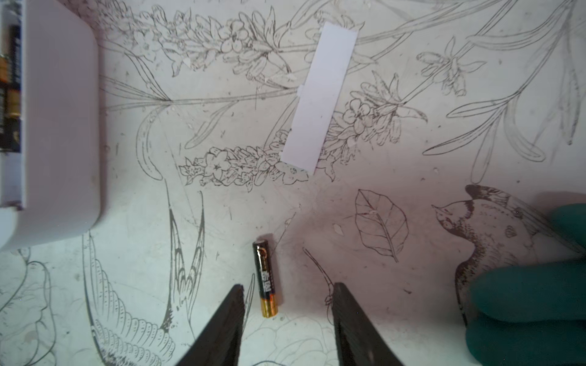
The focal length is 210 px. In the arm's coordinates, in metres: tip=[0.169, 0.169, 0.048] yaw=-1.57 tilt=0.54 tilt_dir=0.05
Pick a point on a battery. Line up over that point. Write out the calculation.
Battery: at (266, 279)
Spot straight below the gripper: (291, 266)
Error right in the picture ≈ -0.015 m
Error up in the picture ≈ -0.005 m
Picture right, in the arm's axes = (cos(yaw), sin(yaw)) = (cos(-1.57), sin(-1.57)) = (0.001, -1.000)
Picture up, in the arm's axes = (-sin(yaw), cos(yaw)) = (1.000, 0.001)
Move = error right × picture right + error up × picture up = -0.015 × (0.001, -1.000) + (-0.005) × (1.000, 0.001) = (-0.005, 0.015) m
Goal = tip + move = (0.169, 0.169) + (-0.005, 0.015) = (0.164, 0.184) m
Length of the move = √((-0.005)² + 0.015²) = 0.016 m
Lined up already (within 0.02 m)? 0.016 < 0.02, so yes
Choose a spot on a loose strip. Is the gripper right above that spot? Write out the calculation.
Loose strip: at (320, 98)
Spot straight below the gripper: (291, 266)
Error right in the picture ≈ 0.019 m
Error up in the picture ≈ 0.105 m
Picture right, in the arm's axes = (cos(yaw), sin(yaw)) = (cos(-1.57), sin(-1.57)) = (0.001, -1.000)
Picture up, in the arm's axes = (-sin(yaw), cos(yaw)) = (1.000, 0.001)
Move = error right × picture right + error up × picture up = 0.019 × (0.001, -1.000) + 0.105 × (1.000, 0.001) = (0.105, -0.019) m
Goal = tip + move = (0.169, 0.169) + (0.105, -0.019) = (0.274, 0.150) m
Length of the move = √(0.105² + (-0.019)²) = 0.107 m
Lined up (within 0.02 m)? 0.107 ≥ 0.02, so no
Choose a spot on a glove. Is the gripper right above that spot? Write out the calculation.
Glove: at (523, 301)
Spot straight below the gripper: (291, 266)
Error right in the picture ≈ 0.133 m
Error up in the picture ≈ -0.011 m
Picture right, in the arm's axes = (cos(yaw), sin(yaw)) = (cos(-1.57), sin(-1.57)) = (0.001, -1.000)
Picture up, in the arm's axes = (-sin(yaw), cos(yaw)) = (1.000, 0.001)
Move = error right × picture right + error up × picture up = 0.133 × (0.001, -1.000) + (-0.011) × (1.000, 0.001) = (-0.011, -0.133) m
Goal = tip + move = (0.169, 0.169) + (-0.011, -0.133) = (0.158, 0.036) m
Length of the move = √((-0.011)² + (-0.133)²) = 0.133 m
Lined up (within 0.02 m)? 0.133 ≥ 0.02, so no
